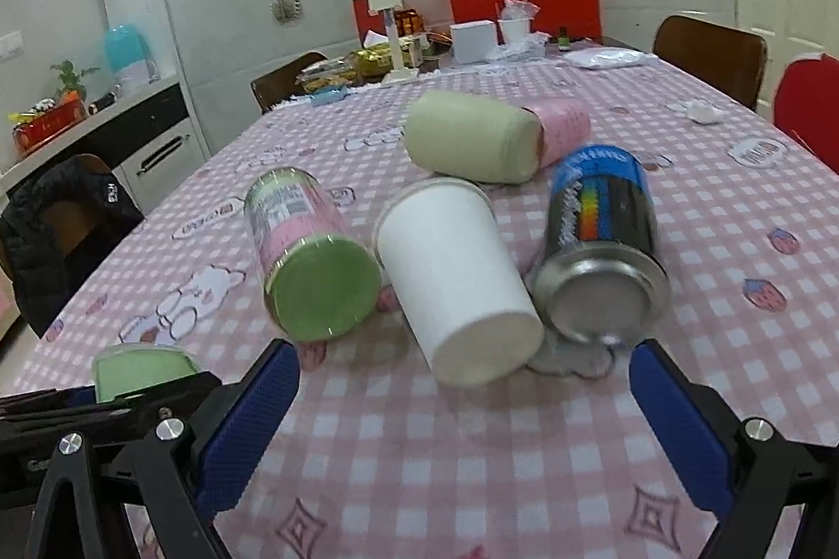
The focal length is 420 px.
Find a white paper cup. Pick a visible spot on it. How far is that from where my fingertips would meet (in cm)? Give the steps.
Where the fingertips would meet: at (465, 342), depth ~ 12.9 cm
White paper cup: at (440, 248), depth ~ 18.9 cm
Ahead = object depth - fingertip depth = 18.9 - 12.9 = 6.0 cm
Right of the fingertips ~ -1.1 cm
Down from the fingertips ~ -2.7 cm
Distance = sqrt(ahead**2 + right**2 + down**2) = sqrt(6.0**2 + (-1.1)**2 + (-2.7)**2) = 6.7 cm
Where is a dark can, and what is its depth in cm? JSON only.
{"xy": [600, 285], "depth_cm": 16.6}
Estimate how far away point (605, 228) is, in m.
0.172
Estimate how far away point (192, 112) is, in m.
1.330
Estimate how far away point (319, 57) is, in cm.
110.1
